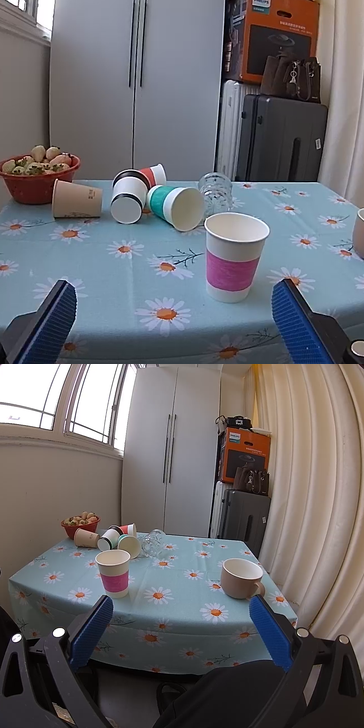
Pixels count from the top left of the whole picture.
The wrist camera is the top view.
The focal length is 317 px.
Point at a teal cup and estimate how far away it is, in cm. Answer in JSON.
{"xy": [178, 206], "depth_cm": 51.8}
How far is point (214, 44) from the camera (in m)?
1.702
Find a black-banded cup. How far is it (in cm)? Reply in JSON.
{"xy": [127, 196], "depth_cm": 53.3}
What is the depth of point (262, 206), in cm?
66.8
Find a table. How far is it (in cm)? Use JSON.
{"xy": [124, 322], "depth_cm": 32.4}
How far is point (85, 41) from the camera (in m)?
1.593
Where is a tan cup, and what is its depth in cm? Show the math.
Position in the image: (76, 199)
Endpoints: (76, 183), (76, 218)
Span in the image = 218 - 183 = 35 px
Real span ≈ 6.3 cm
Distance from the camera = focal length × real span / span in the image = 317 × 6.3 / 35 = 57.1 cm
